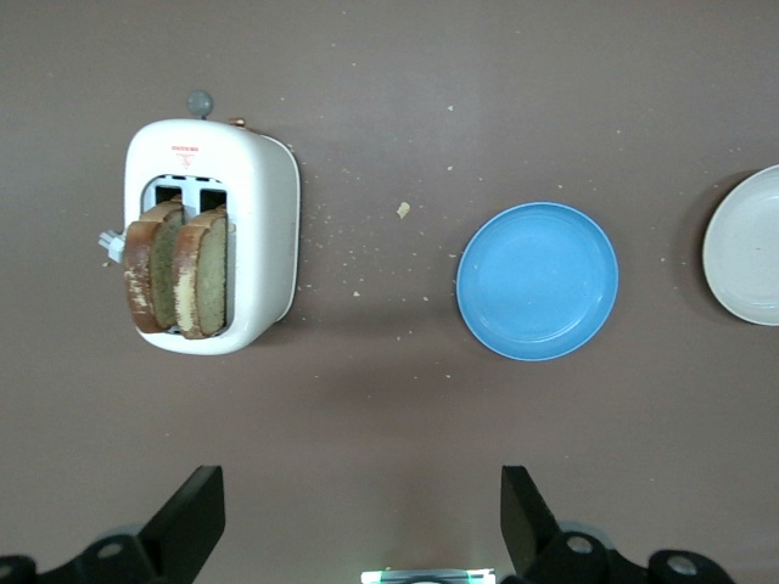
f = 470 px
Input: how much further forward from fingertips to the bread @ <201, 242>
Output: 21.8 cm in the pointing direction.
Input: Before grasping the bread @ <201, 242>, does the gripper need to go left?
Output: yes
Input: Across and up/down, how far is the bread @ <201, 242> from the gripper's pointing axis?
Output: It's 14.3 cm to the left and 8.7 cm up in the gripper's frame.
